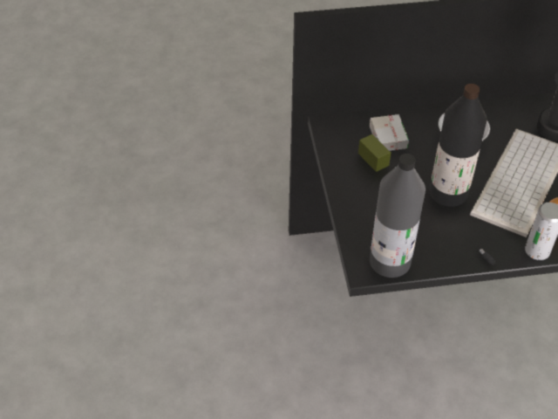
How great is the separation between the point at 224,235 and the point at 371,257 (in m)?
0.993

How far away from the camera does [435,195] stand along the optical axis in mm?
2012

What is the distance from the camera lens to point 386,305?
264.2 centimetres

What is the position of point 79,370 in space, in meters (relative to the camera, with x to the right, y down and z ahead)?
(-0.552, 0.446, 2.490)

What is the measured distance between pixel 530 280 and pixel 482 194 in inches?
31.01

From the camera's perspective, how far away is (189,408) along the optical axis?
7.929ft

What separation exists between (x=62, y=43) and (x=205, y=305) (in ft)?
4.395

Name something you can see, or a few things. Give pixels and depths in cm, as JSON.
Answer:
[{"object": "can", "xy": [543, 232], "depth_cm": 184.7}, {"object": "keyboard", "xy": [519, 183], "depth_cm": 204.2}]

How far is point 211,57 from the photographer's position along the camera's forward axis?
11.041 feet

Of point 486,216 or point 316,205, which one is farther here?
point 316,205

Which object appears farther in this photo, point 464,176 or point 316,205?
point 316,205

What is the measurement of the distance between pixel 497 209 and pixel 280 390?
83.2cm

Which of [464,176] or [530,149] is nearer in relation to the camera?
[464,176]

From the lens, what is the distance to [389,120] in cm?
215.1

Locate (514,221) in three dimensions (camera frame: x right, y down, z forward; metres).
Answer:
(0.515, 0.026, 1.965)

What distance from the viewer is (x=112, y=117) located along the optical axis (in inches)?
123.98

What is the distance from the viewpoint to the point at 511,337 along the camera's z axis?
2573 mm

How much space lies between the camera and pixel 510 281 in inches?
106.38
